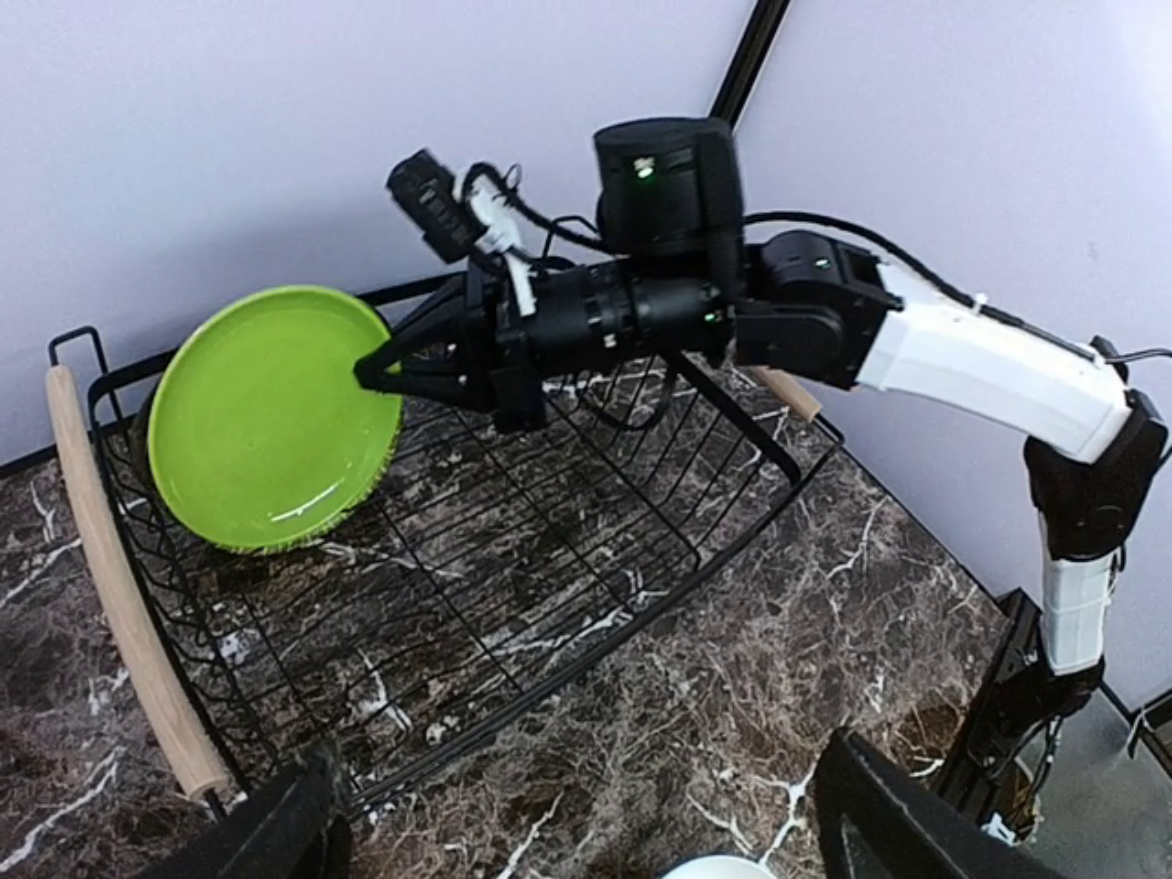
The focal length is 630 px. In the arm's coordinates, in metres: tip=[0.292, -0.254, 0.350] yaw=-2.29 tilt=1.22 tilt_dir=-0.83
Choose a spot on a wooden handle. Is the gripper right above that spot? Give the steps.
Wooden handle: at (202, 773)
Going straight down, the gripper lands: below the picture
Offset right in the picture ≈ -0.098 m
Offset up in the picture ≈ 0.014 m
Picture right, in the arm's axes = (cos(yaw), sin(yaw)) = (cos(-2.29), sin(-2.29)) = (-0.659, -0.752)
Picture up, in the arm's axes = (-sin(yaw), cos(yaw)) = (0.752, -0.659)
Move = offset right × picture right + offset up × picture up = -0.098 × (-0.659, -0.752) + 0.014 × (0.752, -0.659) = (0.075, 0.064) m
Goal = tip + move = (0.292, -0.254) + (0.075, 0.064) = (0.367, -0.190) m
Length of the move = √(0.075² + 0.064²) = 0.099 m
Lined up (within 0.02 m)? 0.099 ≥ 0.02, so no
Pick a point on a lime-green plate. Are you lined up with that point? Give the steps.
Lime-green plate: at (266, 438)
Going straight down, the gripper lands: below the picture
Offset right in the picture ≈ -0.128 m
Offset up in the picture ≈ 0.198 m
Picture right, in the arm's axes = (cos(yaw), sin(yaw)) = (cos(-2.29), sin(-2.29)) = (-0.659, -0.752)
Picture up, in the arm's axes = (-sin(yaw), cos(yaw)) = (0.752, -0.659)
Move = offset right × picture right + offset up × picture up = -0.128 × (-0.659, -0.752) + 0.198 × (0.752, -0.659) = (0.233, -0.034) m
Goal = tip + move = (0.292, -0.254) + (0.233, -0.034) = (0.525, -0.288) m
Length of the move = √(0.233² + (-0.034)²) = 0.235 m
Lined up (within 0.02 m)? 0.235 ≥ 0.02, so no
